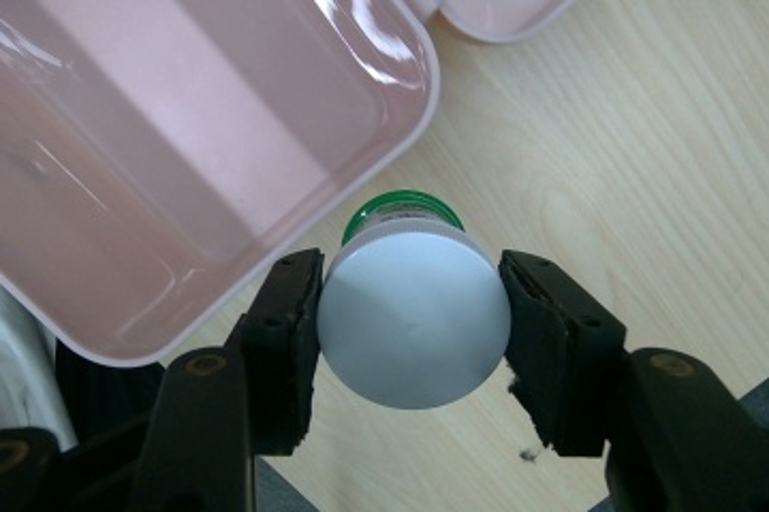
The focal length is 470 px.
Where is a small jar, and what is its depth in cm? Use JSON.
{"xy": [411, 321], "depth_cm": 8.8}
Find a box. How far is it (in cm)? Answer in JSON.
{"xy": [184, 161], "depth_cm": 26.8}
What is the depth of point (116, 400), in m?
0.363
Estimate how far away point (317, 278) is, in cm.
9.4
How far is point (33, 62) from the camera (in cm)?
25.1
